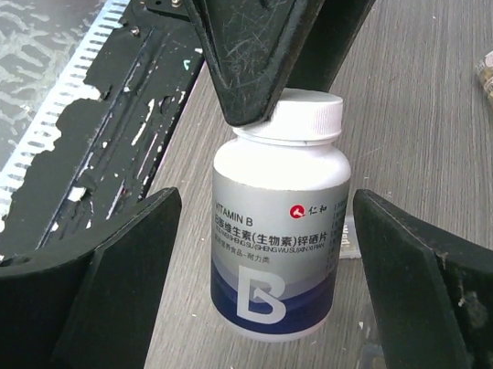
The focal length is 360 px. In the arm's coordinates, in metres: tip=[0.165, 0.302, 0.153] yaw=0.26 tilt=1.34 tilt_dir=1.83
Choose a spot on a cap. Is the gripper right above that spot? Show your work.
Cap: pixel (306, 115)
Going straight down, the gripper lands at: (265, 196)
Offset right in the image ≈ 0.012 m
Offset up in the image ≈ 0.009 m
Image right, in the arm's axes = (cos(yaw), sin(yaw)) = (cos(0.26), sin(0.26)) = (0.966, 0.257)
Image up, in the arm's axes = (-sin(yaw), cos(yaw)) = (-0.257, 0.966)
Move = offset right * image right + offset up * image up = 0.012 * (0.966, 0.257) + 0.009 * (-0.257, 0.966) = (0.009, 0.012) m
Goal = tip + move = (0.165, 0.302) + (0.009, 0.012) = (0.174, 0.314) m
Distance to move = sqrt(0.009^2 + 0.012^2) = 0.015 m
Lined up (within 0.02 m)? 0.015 < 0.02, so yes
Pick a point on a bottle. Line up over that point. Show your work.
Bottle: pixel (280, 176)
Going straight down, the gripper lands at: (265, 196)
Offset right in the image ≈ 0.004 m
Offset up in the image ≈ -0.007 m (as if seen from straight overhead; perspective puts the point's pixel above the landing spot)
Image right, in the arm's axes = (cos(yaw), sin(yaw)) = (cos(0.26), sin(0.26)) = (0.966, 0.257)
Image up, in the arm's axes = (-sin(yaw), cos(yaw)) = (-0.257, 0.966)
Move = offset right * image right + offset up * image up = 0.004 * (0.966, 0.257) + (-0.007) * (-0.257, 0.966) = (0.006, -0.006) m
Goal = tip + move = (0.165, 0.302) + (0.006, -0.006) = (0.171, 0.296) m
Distance to move = sqrt(0.006^2 + (-0.006)^2) = 0.008 m
Lined up already (within 0.02 m)? 0.008 < 0.02, so yes
